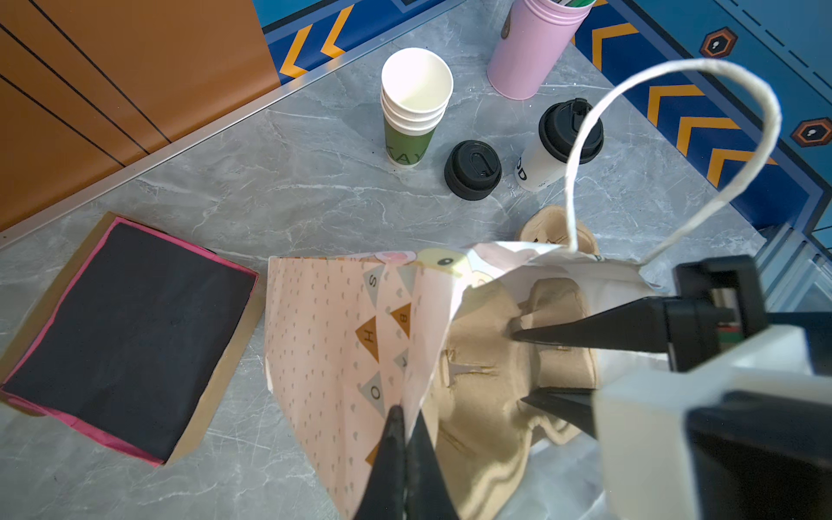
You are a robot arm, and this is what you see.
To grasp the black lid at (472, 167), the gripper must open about 8.6 cm.
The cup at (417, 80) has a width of 7.9 cm.
